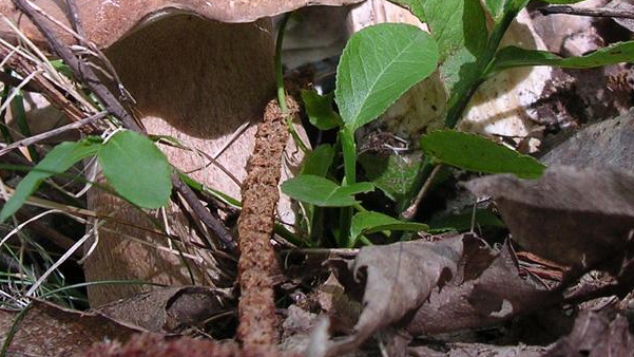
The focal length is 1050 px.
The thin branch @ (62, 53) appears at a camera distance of 20.9 centimetres.
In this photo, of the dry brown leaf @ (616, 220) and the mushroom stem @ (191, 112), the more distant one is the mushroom stem.
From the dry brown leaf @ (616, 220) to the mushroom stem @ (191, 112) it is 10.5 centimetres.
